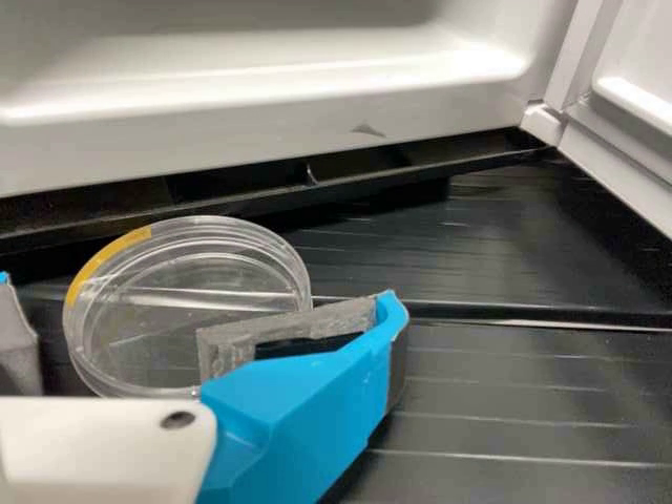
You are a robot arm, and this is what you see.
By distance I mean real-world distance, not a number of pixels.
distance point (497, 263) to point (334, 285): 9.2 cm
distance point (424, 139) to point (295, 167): 8.0 cm
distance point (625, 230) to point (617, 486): 17.2 cm
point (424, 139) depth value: 28.1 cm
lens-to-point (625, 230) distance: 28.4 cm
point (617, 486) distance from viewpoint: 16.3 cm
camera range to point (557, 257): 26.3 cm
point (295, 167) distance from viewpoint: 26.4 cm
